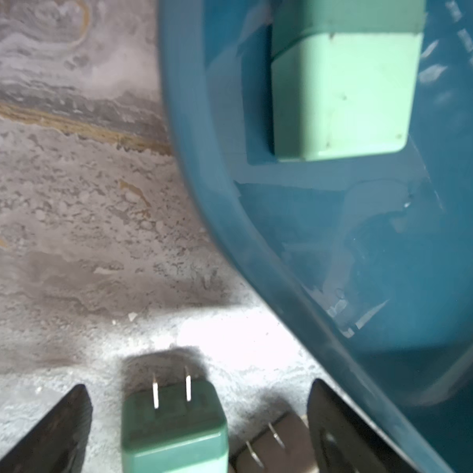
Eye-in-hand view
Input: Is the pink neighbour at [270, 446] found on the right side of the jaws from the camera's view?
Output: Yes
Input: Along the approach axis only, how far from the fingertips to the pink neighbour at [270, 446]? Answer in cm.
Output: Around 1.3 cm
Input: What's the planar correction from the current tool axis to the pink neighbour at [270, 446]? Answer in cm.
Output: 3.5 cm to the right, 5.9 cm down
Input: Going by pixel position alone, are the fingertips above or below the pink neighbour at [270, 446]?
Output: Above
